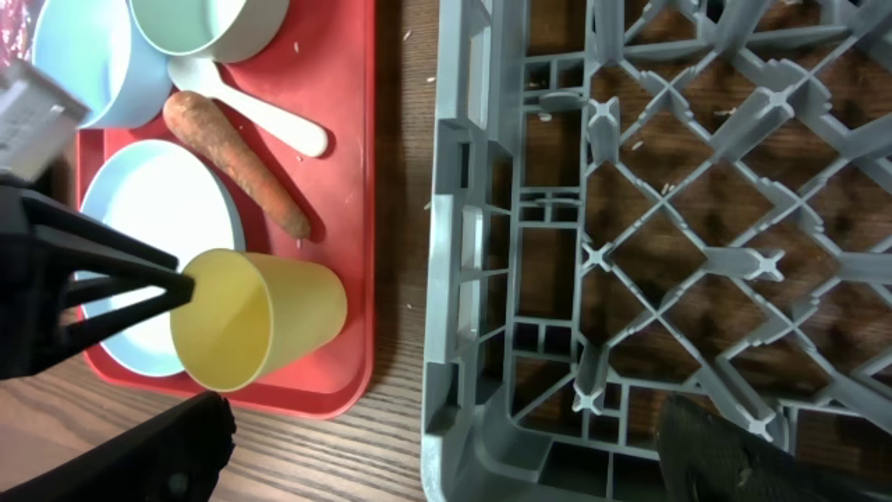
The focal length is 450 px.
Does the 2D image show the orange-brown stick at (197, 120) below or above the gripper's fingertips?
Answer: Above
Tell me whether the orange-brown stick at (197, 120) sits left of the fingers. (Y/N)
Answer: Y
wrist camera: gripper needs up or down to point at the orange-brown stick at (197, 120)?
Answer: Up
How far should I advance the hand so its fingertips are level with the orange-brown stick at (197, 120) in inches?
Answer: 9.8 inches
